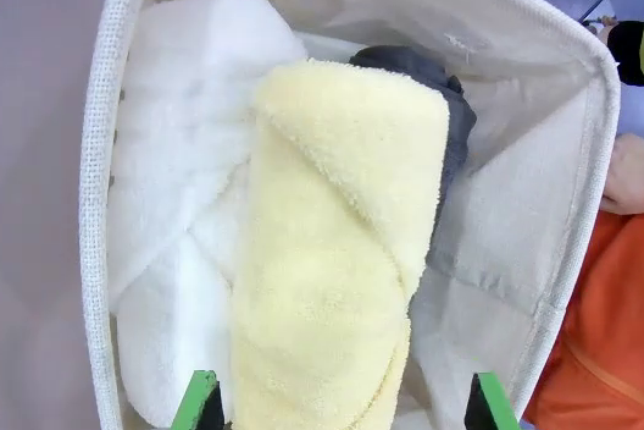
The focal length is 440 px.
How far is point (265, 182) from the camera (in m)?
0.15
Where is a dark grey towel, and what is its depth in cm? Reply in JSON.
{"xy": [398, 60], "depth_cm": 21.7}
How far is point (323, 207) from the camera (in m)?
0.15
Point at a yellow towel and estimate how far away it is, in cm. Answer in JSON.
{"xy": [347, 161], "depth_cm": 13.8}
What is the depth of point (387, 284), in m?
0.16
